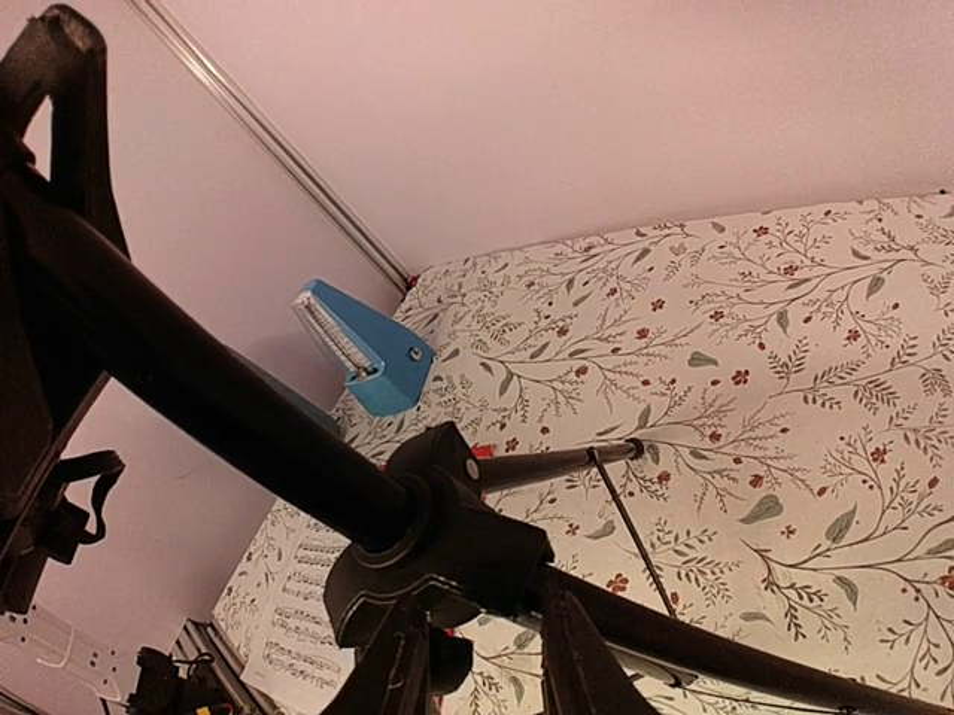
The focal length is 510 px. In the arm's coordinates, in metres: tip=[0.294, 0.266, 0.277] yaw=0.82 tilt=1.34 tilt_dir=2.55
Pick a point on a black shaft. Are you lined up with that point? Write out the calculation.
Black shaft: pixel (154, 349)
Going straight down, the gripper lands at: (728, 703)
Error right in the image ≈ -0.020 m
Error up in the image ≈ 0.025 m
Image right, in the arm's axes = (cos(yaw), sin(yaw)) = (cos(0.82), sin(0.82)) = (0.682, 0.731)
Image up, in the arm's axes = (-sin(yaw), cos(yaw)) = (-0.731, 0.682)
Move = error right × image right + error up × image up = -0.020 × (0.682, 0.731) + 0.025 × (-0.731, 0.682) = (-0.032, 0.002) m
Goal = tip + move = (0.294, 0.266) + (-0.032, 0.002) = (0.262, 0.268) m
Distance to move = √((-0.032)² + 0.002²) = 0.032 m
Lined up (within 0.02 m)? 0.032 ≥ 0.02, so no
